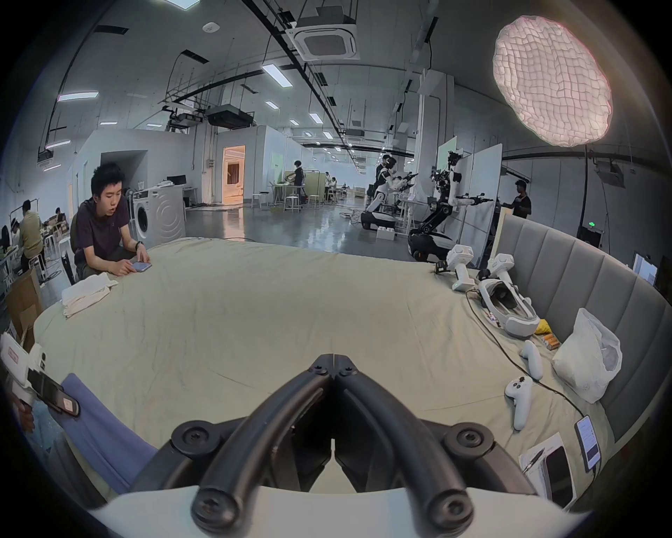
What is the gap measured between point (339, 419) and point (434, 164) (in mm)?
6223

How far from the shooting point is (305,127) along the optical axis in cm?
610.8

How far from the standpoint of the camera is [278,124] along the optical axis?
5.967 m

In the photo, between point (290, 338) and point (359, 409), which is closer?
point (359, 409)

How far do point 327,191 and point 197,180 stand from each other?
4704mm

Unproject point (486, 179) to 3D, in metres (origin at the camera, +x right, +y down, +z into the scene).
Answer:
(2.084, -1.252, 2.060)

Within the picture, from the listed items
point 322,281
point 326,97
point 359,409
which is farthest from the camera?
point 326,97

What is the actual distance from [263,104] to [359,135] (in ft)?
12.116

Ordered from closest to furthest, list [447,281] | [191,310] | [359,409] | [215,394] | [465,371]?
1. [359,409]
2. [215,394]
3. [465,371]
4. [191,310]
5. [447,281]

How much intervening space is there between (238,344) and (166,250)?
0.888 metres

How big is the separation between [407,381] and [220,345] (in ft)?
1.298

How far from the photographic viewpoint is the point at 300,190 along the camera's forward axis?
6.055 m

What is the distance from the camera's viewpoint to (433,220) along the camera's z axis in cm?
238.6

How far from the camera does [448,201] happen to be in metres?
2.167

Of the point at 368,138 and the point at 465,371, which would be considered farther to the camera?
the point at 368,138

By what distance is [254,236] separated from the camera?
119.88 inches

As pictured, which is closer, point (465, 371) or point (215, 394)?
point (215, 394)

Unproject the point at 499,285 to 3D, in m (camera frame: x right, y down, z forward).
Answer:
(0.617, 0.063, 0.587)

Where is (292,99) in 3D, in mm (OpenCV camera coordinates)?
(-1513, -5798, 5065)

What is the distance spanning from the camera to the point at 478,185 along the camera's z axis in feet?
7.507

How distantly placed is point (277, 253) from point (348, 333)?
1.957 ft

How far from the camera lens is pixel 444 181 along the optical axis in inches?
84.88

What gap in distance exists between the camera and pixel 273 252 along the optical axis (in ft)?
3.045
